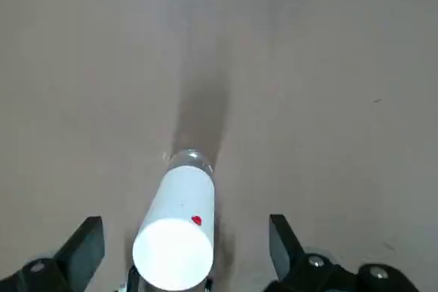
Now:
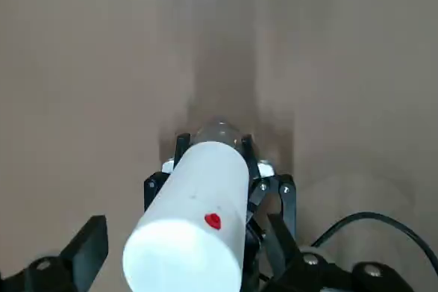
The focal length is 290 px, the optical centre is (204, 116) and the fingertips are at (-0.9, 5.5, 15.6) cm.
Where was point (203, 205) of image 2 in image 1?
[189, 210]
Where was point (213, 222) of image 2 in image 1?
[197, 221]
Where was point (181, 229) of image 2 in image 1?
[177, 224]
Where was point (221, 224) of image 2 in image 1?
[201, 222]
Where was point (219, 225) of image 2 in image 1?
[200, 223]
